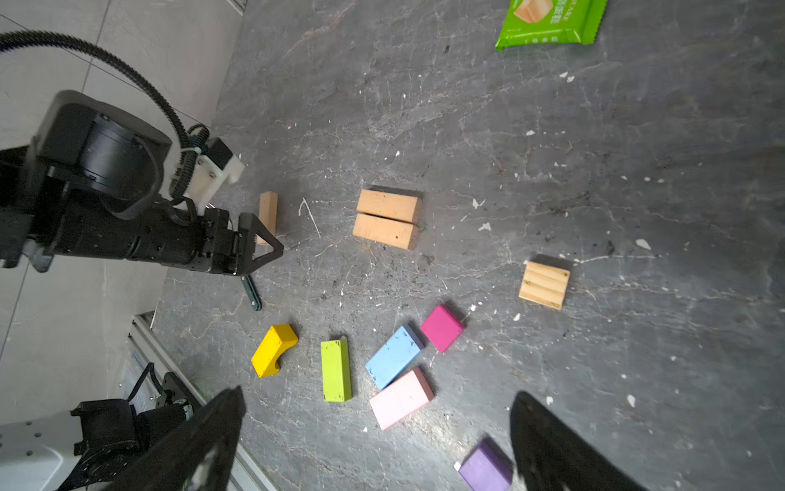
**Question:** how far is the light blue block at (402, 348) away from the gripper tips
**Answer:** 18.3 centimeters.

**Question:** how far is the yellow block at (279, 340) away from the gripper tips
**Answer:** 28.0 centimeters.

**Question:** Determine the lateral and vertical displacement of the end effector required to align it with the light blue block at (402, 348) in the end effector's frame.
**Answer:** 2.8 centimeters to the right; 11.9 centimeters down.

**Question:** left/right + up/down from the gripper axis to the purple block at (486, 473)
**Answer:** 9.0 centimeters to the right; 16.1 centimeters down.

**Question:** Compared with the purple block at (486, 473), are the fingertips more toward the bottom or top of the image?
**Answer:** Top.

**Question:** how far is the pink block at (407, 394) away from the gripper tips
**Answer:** 18.7 centimeters.

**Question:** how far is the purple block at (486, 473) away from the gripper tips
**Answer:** 19.2 centimeters.

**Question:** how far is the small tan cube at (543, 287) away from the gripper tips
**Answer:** 18.4 centimeters.

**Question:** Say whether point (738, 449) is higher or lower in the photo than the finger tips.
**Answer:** Lower.

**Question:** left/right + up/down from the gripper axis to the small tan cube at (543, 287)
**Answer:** 13.6 centimeters to the right; 3.8 centimeters down.

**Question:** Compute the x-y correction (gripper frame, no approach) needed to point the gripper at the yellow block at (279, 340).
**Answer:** 11.7 centimeters to the left; 16.4 centimeters down.

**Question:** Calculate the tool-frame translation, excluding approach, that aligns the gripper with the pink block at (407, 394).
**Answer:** 3.2 centimeters to the right; 14.7 centimeters down.

